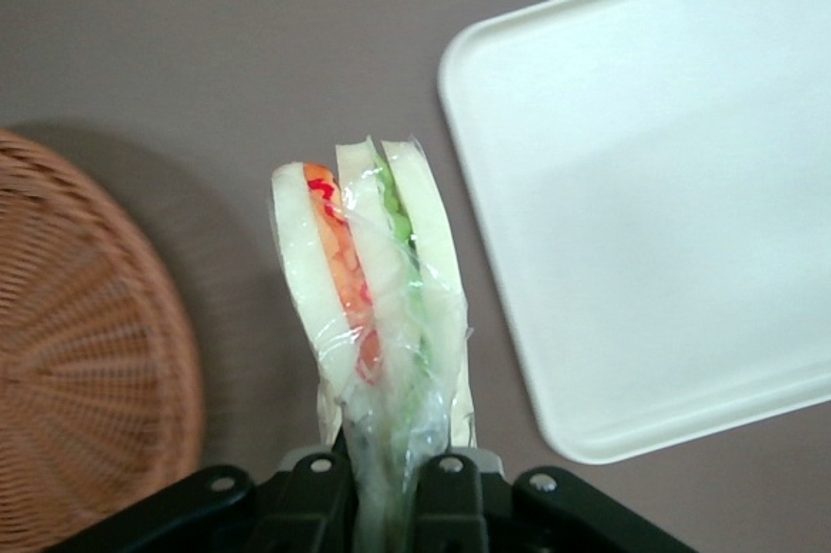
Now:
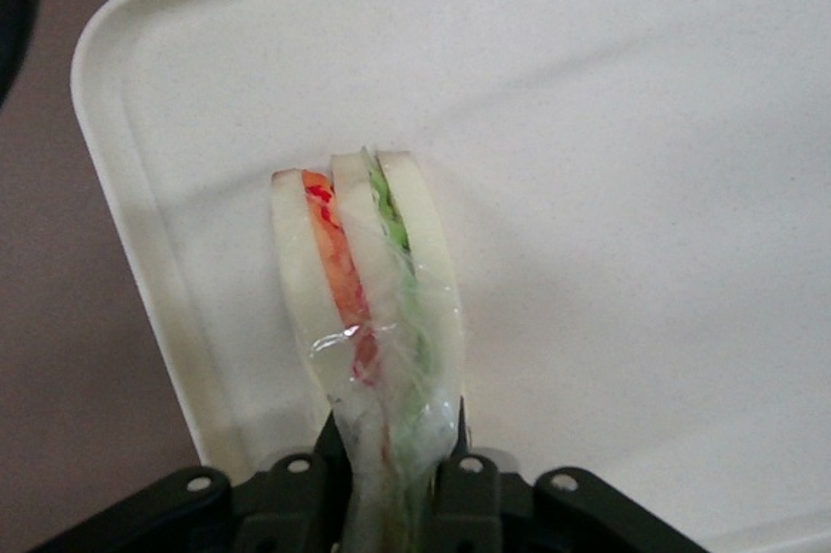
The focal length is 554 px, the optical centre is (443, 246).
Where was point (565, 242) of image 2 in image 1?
[730, 170]
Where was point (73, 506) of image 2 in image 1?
hidden
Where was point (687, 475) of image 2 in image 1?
[810, 320]
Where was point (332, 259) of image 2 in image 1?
moved
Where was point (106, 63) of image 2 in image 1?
[454, 66]
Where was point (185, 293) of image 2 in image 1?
[495, 206]
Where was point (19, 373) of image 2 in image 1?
hidden
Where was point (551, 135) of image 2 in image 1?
[720, 105]
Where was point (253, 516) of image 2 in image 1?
on the gripper
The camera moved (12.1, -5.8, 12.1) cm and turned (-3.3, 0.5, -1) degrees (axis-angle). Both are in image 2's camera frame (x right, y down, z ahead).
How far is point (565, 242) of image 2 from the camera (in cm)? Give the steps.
Match in image 1: (730, 170)
Lens distortion: small
With the camera's turn undone = (730, 170) rotated by (3.3, -0.5, 1) degrees = (728, 143)
Disparity in x = 728 - 565 = 163 px
Pixels from centre = 728 - 443 = 285 px
Depth = (focal length * move right - pixels from centre * move ahead) / disparity = (554 * 12.1 - 285 * 12.1) / 163 = (6703.4 - 3448.5) / 163 = 3254.9 / 163 = 20.0 cm
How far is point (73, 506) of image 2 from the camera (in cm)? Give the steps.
Match in image 1: hidden, so can't triangulate
Estimated depth ~ 21.4 cm
